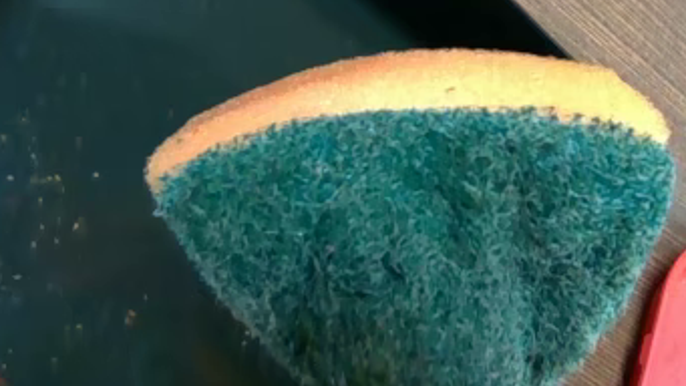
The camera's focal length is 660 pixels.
The camera is separated from the surface at x=238, y=224 by 3 inches.
The camera is separated from the surface at x=574, y=348 by 3 inches.
The camera is separated from the surface at x=630, y=79 by 11 inches.
The camera is separated from the surface at x=159, y=51 by 7 inches.
